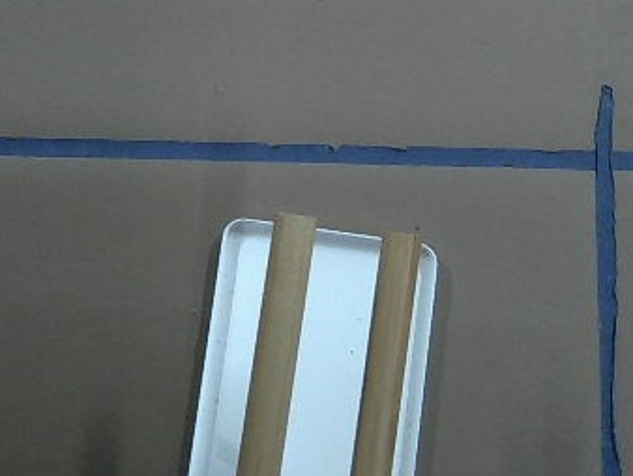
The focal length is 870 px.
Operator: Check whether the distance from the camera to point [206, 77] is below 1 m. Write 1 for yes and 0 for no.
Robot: 1
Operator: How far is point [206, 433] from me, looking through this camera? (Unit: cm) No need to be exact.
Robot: About 44 cm.
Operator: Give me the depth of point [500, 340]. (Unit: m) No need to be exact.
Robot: About 0.44 m.
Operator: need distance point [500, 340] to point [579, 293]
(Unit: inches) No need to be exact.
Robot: About 2 in.
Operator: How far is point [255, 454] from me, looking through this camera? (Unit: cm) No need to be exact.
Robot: About 30 cm.
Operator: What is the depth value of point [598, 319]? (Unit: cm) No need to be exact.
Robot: About 44 cm.
